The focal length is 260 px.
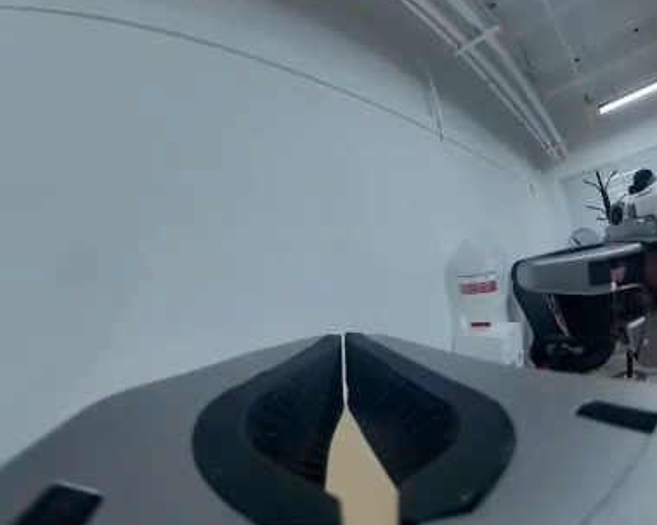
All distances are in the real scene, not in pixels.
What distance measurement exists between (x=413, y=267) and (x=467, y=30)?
1750 mm

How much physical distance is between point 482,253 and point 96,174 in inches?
64.15

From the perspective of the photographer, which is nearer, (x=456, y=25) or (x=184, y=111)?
(x=184, y=111)

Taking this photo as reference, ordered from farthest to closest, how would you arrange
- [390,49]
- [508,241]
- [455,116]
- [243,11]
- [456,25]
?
[508,241] → [455,116] → [390,49] → [456,25] → [243,11]

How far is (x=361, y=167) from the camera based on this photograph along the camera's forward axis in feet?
3.73

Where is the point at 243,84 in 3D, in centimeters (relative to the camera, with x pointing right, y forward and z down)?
(-34.4, 83.9, -68.4)

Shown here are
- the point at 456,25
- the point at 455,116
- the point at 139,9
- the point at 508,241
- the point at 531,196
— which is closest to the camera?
the point at 139,9

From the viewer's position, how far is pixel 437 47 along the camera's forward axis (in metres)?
1.97

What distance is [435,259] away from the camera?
4.499 feet

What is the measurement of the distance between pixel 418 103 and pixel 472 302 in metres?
1.35

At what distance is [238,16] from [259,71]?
353mm

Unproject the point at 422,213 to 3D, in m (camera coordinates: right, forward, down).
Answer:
(0.510, 1.352, -0.252)

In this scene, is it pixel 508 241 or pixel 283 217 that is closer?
pixel 283 217

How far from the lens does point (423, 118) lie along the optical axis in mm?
1535

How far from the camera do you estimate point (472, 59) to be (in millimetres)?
1465

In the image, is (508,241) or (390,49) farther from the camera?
(508,241)

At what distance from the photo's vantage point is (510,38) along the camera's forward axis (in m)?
2.00

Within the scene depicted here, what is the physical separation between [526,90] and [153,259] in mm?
3090

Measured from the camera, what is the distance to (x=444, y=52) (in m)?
2.05

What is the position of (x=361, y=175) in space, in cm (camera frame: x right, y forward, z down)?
(15.1, 112.9, -39.0)

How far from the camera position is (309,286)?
931mm

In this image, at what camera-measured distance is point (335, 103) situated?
1098mm

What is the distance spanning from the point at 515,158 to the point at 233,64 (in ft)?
11.21
